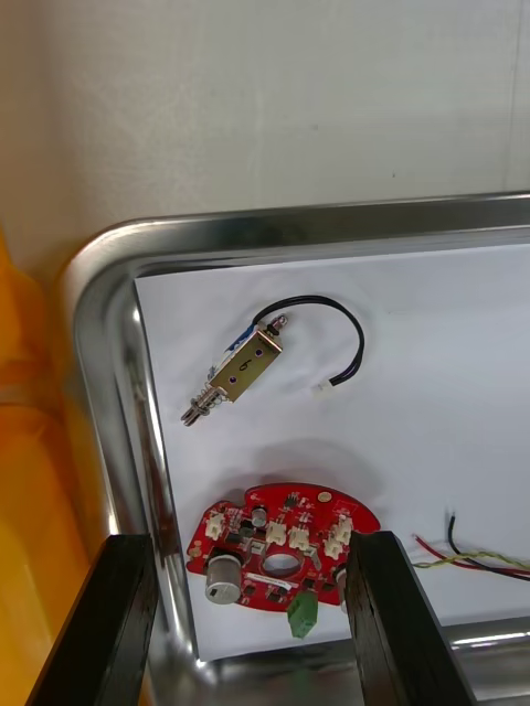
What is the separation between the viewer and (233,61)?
14.9 cm

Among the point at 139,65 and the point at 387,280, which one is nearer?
the point at 139,65

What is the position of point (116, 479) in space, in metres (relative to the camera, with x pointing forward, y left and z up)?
(0.175, 0.056, -0.056)

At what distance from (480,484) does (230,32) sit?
22.1 centimetres

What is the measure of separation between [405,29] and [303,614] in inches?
9.92

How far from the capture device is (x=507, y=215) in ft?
0.463

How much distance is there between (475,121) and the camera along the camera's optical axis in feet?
0.526

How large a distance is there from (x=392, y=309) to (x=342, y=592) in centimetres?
14.3

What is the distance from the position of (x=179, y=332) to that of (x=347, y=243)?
0.245 feet

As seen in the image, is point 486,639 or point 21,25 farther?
point 486,639

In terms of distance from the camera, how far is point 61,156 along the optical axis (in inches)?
6.09

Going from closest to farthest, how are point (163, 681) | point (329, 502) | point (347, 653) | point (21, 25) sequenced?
point (21, 25) → point (329, 502) → point (163, 681) → point (347, 653)

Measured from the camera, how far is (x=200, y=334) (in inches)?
6.96

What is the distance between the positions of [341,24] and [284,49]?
2.1cm

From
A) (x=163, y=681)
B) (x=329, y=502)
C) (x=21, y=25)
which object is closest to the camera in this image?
(x=21, y=25)

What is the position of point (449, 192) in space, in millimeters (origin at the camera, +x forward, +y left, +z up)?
(168, -76, 58)

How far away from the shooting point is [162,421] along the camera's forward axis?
188mm

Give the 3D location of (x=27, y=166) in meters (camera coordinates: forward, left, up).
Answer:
(0.155, 0.082, 0.064)

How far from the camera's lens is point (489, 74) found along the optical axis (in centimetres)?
15.6

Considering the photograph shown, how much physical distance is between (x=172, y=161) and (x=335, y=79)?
0.212ft

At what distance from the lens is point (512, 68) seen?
15.6 centimetres

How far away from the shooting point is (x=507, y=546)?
22.4 centimetres

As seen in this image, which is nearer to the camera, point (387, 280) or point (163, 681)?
point (387, 280)
